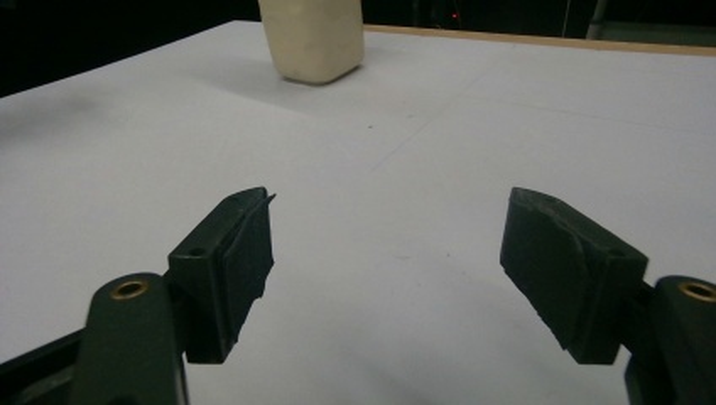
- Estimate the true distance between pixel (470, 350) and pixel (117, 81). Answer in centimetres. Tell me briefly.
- distance from pixel (470, 350) to pixel (117, 81) is roughly 51.3 centimetres
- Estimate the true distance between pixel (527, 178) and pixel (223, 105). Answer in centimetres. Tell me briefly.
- distance from pixel (527, 178) to pixel (223, 105) is roughly 28.4 centimetres
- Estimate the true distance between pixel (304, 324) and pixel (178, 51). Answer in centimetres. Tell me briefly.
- distance from pixel (304, 324) to pixel (178, 51) is roughly 53.6 centimetres
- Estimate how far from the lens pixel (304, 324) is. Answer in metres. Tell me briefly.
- Pixel (304, 324) appears at a camera distance of 0.158 metres.
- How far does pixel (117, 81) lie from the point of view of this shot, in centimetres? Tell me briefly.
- The range from the camera to pixel (117, 81) is 45.8 centimetres.
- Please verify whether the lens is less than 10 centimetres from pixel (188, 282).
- yes
